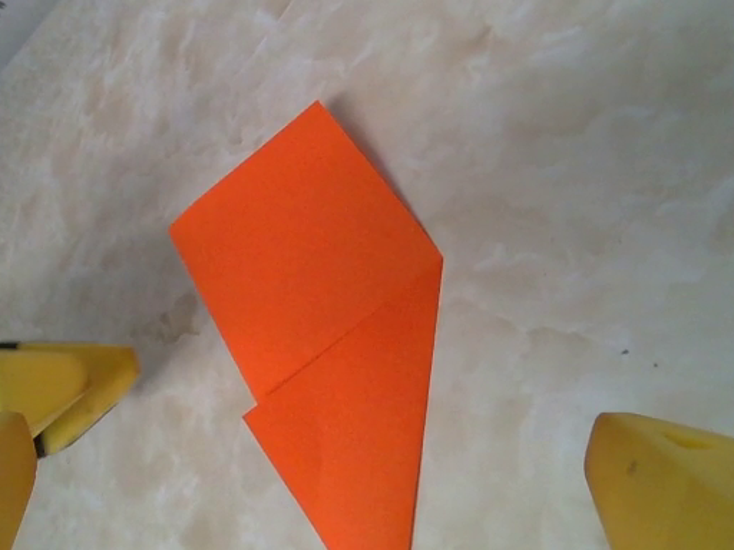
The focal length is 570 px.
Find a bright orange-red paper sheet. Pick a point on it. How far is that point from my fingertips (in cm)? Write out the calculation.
Where the fingertips would meet: pixel (312, 442), depth ≈ 9.3 cm
Bright orange-red paper sheet: pixel (316, 272), depth ≈ 23.6 cm
Ahead = object depth − fingertip depth = 23.6 − 9.3 = 14.3 cm
Right of the fingertips ≈ 0.3 cm
Down from the fingertips ≈ -1.7 cm
Total distance = √(ahead² + right² + down²) = √(14.3² + 0.3² + (-1.7)²) = 14.4 cm
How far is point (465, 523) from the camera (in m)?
0.182
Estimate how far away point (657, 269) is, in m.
0.159
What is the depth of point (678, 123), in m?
0.164
